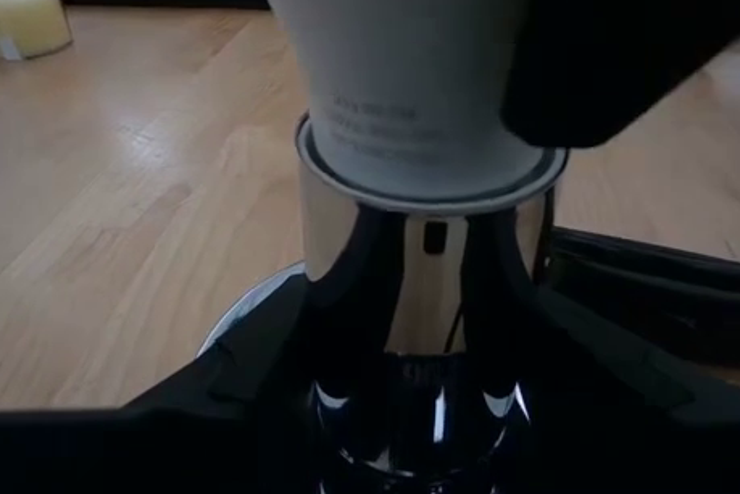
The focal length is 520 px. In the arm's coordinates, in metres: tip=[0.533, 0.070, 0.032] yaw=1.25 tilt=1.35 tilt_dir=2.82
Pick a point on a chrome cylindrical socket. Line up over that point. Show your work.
Chrome cylindrical socket: pixel (421, 320)
Going straight down, the gripper lands at: (404, 416)
Error right in the image ≈ -0.002 m
Error up in the image ≈ -0.026 m (as if seen from straight overhead; perspective puts the point's pixel above the landing spot)
Image right, in the arm's axes = (cos(yaw), sin(yaw)) = (cos(1.25), sin(1.25)) = (0.315, 0.949)
Image up, in the arm's axes = (-sin(yaw), cos(yaw)) = (-0.949, 0.315)
Move = error right × image right + error up × image up = -0.002 × (0.315, 0.949) + (-0.026) × (-0.949, 0.315) = (0.024, -0.010) m
Target = tip + move = (0.533, 0.070) + (0.024, -0.010) = (0.557, 0.060) m
Distance to move = √(0.024² + (-0.010)²) = 0.026 m
Already lined up (within 0.02 m)? 0.026 ≥ 0.02, so no
